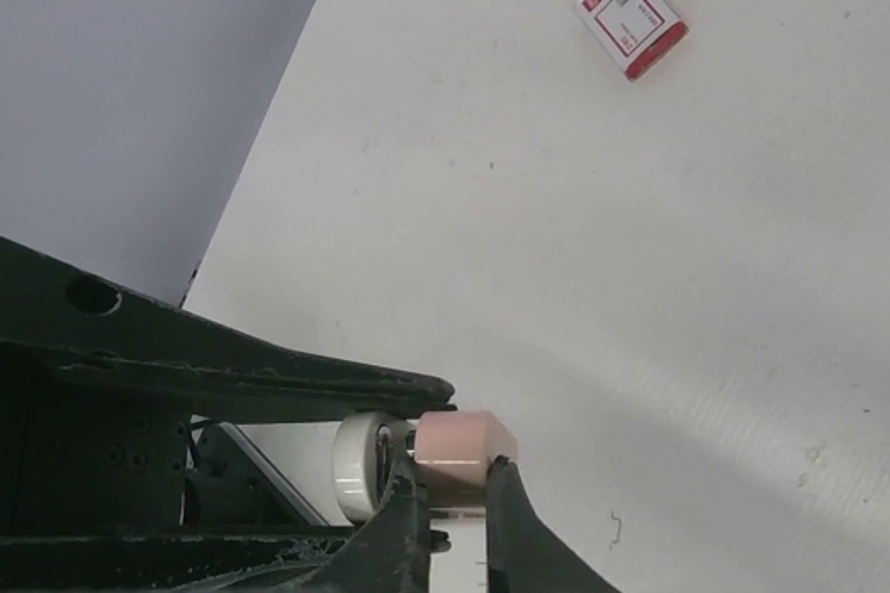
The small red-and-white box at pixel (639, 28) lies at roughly 37.1 centimeters from the camera.
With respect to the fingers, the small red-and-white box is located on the right.
